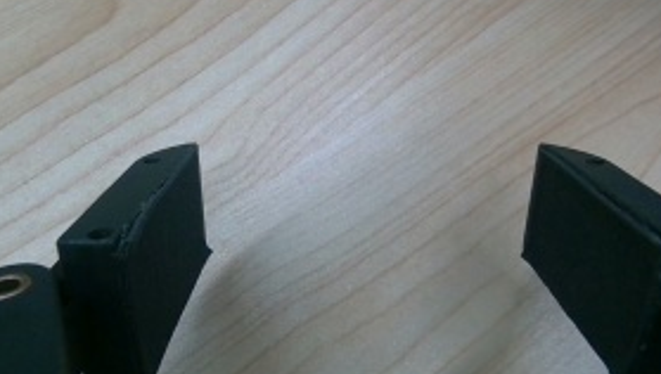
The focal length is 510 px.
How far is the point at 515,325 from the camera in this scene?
4.11 inches

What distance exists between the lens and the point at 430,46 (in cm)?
13.9

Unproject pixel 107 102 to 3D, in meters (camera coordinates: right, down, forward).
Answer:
(-0.057, -0.022, 0.130)

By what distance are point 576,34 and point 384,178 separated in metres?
0.071

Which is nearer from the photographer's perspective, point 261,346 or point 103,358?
point 103,358

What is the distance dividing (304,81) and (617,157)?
7.9 cm

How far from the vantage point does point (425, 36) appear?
0.140 metres

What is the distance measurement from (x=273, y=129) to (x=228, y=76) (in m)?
0.021

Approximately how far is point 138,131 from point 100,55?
0.095 ft

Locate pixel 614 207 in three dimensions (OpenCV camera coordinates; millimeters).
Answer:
(42, 3, 76)

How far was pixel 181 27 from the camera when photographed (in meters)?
0.143

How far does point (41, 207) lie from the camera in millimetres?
117

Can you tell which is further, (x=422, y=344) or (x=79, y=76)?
(x=79, y=76)

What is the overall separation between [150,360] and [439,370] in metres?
0.055

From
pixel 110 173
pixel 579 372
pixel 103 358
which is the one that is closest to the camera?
pixel 103 358

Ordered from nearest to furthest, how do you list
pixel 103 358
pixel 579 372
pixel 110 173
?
pixel 103 358 → pixel 579 372 → pixel 110 173

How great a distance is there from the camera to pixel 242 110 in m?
0.129

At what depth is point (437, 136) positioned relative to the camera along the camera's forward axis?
12.5 cm

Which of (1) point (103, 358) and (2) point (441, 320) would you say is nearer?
(1) point (103, 358)

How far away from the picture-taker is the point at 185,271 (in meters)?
0.088

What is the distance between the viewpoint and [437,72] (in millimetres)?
135

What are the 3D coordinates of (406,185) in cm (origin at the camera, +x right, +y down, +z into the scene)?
(1.7, 0.0, 11.9)

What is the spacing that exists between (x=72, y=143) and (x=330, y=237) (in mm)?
68
